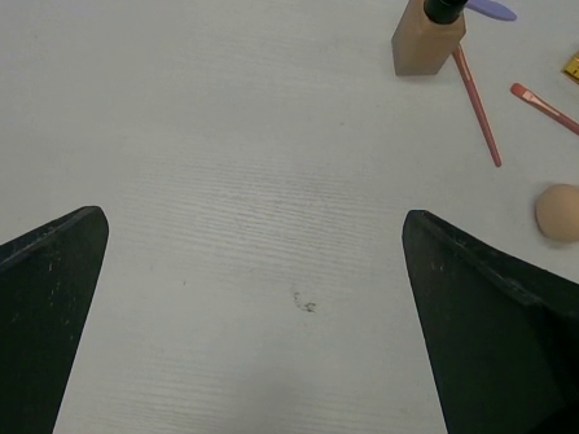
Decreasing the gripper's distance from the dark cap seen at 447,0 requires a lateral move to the right.
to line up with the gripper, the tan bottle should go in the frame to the left.
